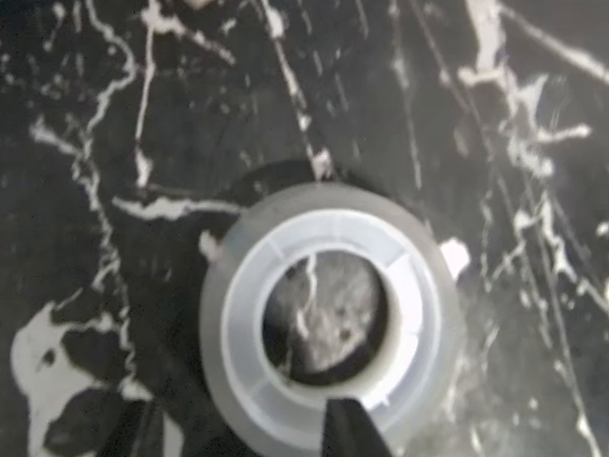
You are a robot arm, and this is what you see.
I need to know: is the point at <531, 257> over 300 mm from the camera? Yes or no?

no

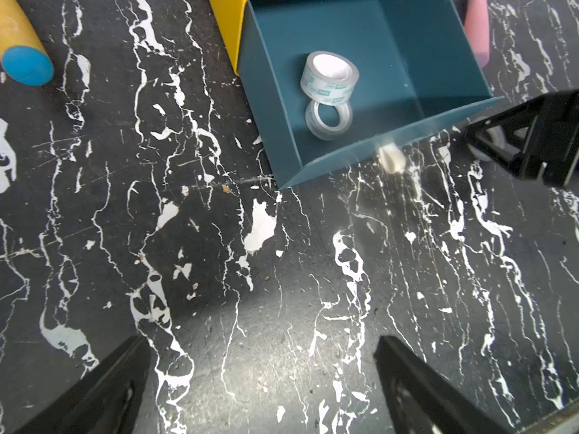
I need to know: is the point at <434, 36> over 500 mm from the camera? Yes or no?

no

